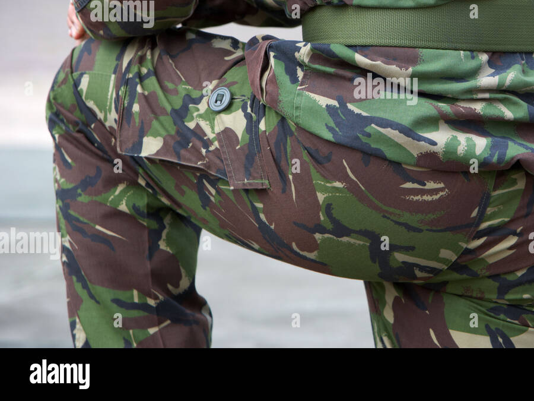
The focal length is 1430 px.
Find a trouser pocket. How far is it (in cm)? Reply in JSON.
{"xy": [192, 108], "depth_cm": 150.2}
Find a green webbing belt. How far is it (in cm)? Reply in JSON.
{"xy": [461, 25], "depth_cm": 141.5}
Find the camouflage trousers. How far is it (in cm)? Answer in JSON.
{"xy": [290, 215], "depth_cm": 145.2}
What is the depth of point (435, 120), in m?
1.406
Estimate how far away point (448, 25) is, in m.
1.414
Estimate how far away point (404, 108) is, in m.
1.409
